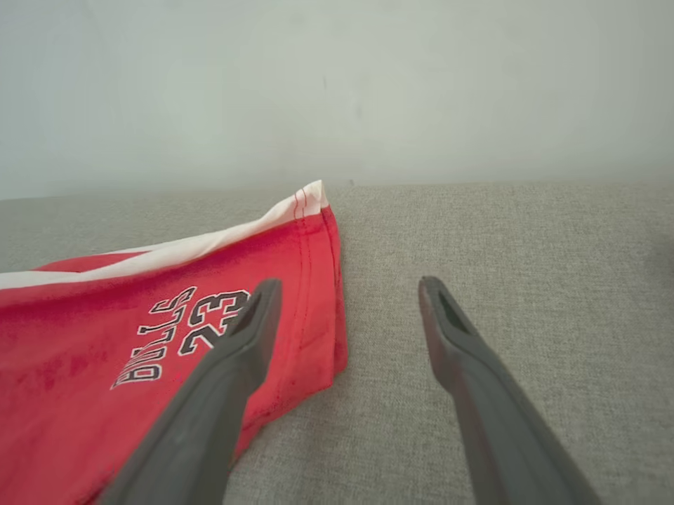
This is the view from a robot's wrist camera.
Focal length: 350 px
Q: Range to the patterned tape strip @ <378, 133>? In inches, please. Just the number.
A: Not visible.
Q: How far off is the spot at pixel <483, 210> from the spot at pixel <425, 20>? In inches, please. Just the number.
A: 7.8
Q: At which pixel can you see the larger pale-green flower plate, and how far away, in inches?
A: Not visible.
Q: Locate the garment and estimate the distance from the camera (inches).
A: <88, 351>, 6.8 inches
